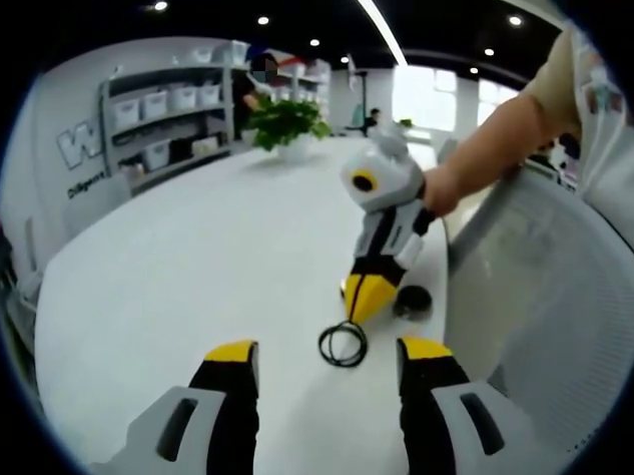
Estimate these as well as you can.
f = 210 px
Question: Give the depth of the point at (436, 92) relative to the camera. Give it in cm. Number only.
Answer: 328.0

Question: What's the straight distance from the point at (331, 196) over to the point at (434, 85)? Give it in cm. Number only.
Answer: 484.3

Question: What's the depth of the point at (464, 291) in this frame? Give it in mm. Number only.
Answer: 248

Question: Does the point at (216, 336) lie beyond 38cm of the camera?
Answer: No.

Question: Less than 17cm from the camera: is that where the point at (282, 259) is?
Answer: No.

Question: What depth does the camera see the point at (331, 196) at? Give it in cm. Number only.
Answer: 51.4

